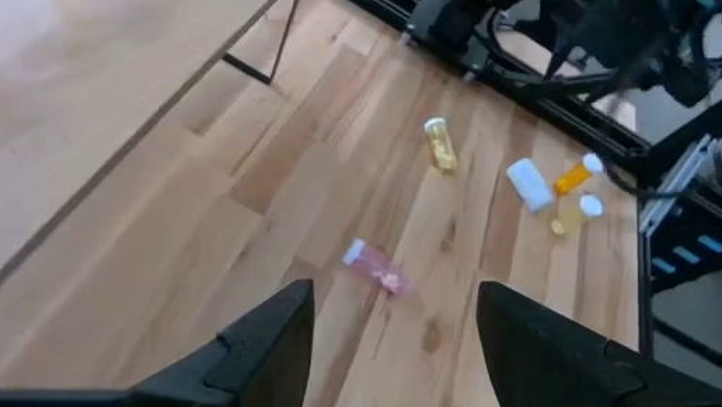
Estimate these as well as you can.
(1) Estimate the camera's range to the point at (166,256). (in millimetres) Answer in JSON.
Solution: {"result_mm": 380}
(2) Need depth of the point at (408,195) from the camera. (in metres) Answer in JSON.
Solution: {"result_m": 0.511}
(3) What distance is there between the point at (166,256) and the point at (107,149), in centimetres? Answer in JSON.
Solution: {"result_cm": 15.0}
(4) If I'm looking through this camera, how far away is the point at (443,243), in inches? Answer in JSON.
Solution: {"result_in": 19.5}
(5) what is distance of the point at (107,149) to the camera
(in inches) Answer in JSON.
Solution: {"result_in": 9.9}
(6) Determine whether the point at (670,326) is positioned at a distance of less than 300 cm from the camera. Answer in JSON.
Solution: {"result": true}
